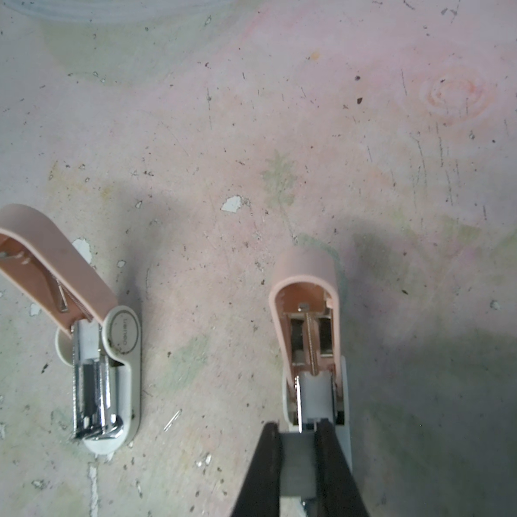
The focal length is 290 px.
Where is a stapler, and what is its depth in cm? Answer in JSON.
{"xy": [73, 307], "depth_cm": 14.4}
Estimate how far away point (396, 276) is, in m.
0.151
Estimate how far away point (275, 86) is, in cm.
18.7
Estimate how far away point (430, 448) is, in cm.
13.2
